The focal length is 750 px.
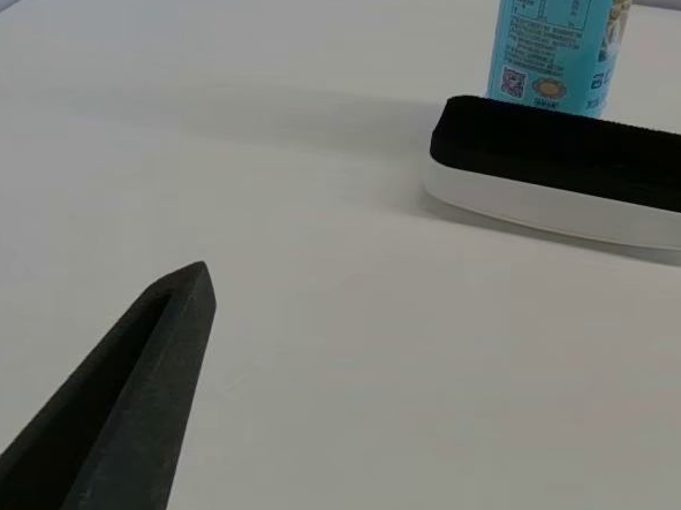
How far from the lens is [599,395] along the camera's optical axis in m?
0.243

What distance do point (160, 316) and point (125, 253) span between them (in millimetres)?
206

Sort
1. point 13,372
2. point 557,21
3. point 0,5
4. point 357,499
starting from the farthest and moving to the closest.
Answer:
point 0,5
point 557,21
point 13,372
point 357,499

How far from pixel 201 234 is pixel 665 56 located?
1.167 feet

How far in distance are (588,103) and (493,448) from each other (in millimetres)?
201

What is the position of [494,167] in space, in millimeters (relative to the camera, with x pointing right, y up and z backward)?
(66, 37, -314)

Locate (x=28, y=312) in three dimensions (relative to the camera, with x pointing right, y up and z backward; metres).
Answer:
(-0.108, -0.021, -0.277)

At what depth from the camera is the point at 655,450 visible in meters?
0.223

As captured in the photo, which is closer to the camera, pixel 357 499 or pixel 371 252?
pixel 357 499

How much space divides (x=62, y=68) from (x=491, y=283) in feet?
0.917

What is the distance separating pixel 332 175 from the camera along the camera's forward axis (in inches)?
14.08

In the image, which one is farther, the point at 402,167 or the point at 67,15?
the point at 67,15

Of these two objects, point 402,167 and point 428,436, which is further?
point 402,167

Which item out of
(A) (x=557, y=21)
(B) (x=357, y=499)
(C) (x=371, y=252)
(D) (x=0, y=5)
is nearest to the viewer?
(B) (x=357, y=499)

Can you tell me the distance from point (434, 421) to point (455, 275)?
0.078 metres

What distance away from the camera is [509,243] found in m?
0.314

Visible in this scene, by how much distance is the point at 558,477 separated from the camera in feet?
0.709

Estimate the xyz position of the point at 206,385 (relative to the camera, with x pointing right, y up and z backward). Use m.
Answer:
(-0.043, -0.043, -0.249)

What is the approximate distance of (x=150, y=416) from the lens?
9.4 cm

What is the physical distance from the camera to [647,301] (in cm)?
28.5

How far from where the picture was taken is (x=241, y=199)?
1.112 feet

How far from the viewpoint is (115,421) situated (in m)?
0.085

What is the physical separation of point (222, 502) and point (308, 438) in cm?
3.3
